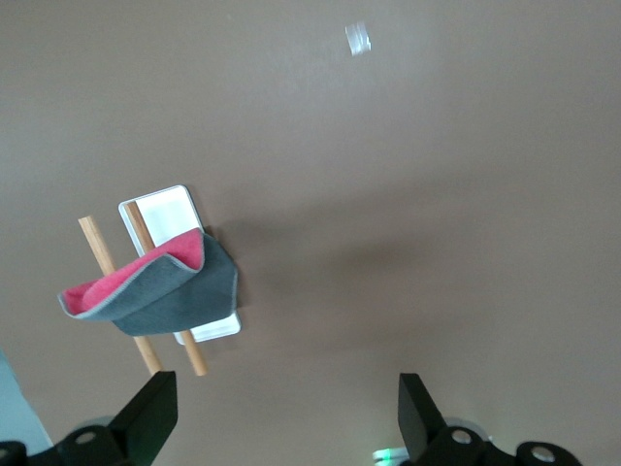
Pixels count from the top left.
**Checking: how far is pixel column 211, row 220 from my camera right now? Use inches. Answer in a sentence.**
Pixel column 211, row 220 sits 21.2in from the camera.

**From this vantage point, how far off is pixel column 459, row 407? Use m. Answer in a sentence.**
Along the camera's viewing axis, pixel column 459, row 407 is 0.604m out.

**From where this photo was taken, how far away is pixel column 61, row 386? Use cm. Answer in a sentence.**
The distance from the camera to pixel column 61, row 386 is 64.3cm.

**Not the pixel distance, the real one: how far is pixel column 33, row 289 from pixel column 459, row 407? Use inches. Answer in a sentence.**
The straight-line distance between pixel column 33, row 289 and pixel column 459, row 407 is 27.8in.

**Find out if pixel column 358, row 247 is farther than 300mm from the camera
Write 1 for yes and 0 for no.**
1

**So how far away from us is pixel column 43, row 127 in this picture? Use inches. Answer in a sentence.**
From the viewpoint of this photo, pixel column 43, row 127 is 20.2in away.

